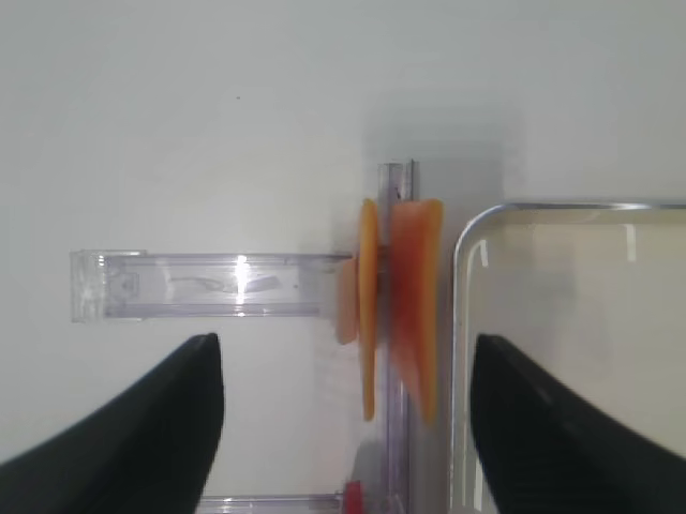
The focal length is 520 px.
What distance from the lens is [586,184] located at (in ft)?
0.942

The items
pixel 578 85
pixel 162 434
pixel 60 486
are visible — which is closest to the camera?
pixel 60 486

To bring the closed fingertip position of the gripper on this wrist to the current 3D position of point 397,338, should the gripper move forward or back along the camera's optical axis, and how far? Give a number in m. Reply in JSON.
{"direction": "forward", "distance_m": 0.134}

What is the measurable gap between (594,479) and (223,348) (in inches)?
9.93

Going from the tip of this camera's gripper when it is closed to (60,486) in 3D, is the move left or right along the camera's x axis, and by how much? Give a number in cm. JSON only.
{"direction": "left", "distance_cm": 3.5}

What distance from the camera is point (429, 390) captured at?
0.202m

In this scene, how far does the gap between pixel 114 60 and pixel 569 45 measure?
24.6 centimetres

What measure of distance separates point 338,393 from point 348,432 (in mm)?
23

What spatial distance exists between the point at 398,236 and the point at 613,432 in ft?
0.566

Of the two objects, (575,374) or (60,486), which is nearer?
(60,486)

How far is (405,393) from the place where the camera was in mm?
292

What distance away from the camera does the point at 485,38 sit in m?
0.283

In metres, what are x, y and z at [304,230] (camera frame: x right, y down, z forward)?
(-0.022, -0.001, 0.291)

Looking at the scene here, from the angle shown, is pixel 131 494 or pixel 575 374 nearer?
pixel 131 494

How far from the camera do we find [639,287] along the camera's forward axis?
0.960ft

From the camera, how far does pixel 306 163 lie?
0.948 feet

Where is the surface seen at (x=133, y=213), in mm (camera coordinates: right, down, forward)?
(-117, -11, 292)

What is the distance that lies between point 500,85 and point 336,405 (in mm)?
198

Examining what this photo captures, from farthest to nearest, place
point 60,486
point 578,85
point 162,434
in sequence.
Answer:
point 578,85, point 162,434, point 60,486

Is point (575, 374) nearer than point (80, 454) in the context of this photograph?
No

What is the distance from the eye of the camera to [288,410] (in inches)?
11.66

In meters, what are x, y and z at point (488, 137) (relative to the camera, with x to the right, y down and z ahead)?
(0.078, -0.052, 0.287)

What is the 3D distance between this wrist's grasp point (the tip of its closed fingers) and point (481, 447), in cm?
3.4

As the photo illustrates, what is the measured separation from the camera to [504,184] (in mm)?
288

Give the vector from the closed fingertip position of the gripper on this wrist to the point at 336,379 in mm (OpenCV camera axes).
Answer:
(-6, 54, 174)

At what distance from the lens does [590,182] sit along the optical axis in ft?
0.942

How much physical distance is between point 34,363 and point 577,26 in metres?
0.349
